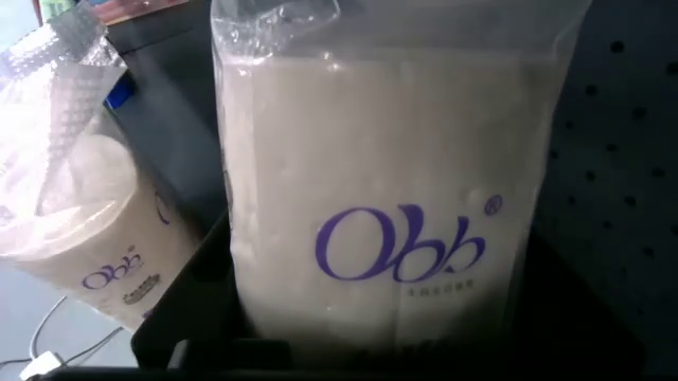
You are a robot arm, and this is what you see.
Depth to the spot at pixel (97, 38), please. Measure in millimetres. That's 218 mm.
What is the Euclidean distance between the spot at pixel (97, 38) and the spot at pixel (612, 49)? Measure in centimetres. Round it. It's about 30 cm.
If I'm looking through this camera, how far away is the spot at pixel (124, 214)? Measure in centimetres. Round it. 17 cm, roughly.
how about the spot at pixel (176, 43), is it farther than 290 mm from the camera yes
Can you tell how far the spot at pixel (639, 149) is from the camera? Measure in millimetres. The depth is 190 mm.
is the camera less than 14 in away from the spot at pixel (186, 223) yes
